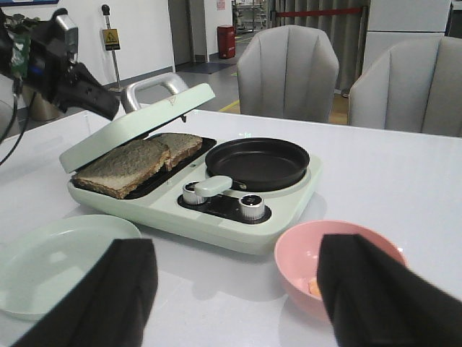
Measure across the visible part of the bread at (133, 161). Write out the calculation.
Real size ~ 13.5 cm
Opposite edges: (93, 190), (161, 142)
Size in pixels = sqrt((161 - 93)**2 + (190 - 142)**2) = 83 px
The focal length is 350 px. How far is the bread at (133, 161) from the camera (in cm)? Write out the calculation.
Distance = focal length * real size / size in pixels = 350 * 13.5 / 83 = 56.9 cm
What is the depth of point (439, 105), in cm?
119.4
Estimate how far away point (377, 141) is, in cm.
80.4
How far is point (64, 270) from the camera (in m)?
0.453
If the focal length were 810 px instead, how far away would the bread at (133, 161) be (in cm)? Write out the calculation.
Distance = focal length * real size / size in pixels = 810 * 13.5 / 83 = 131.7 cm
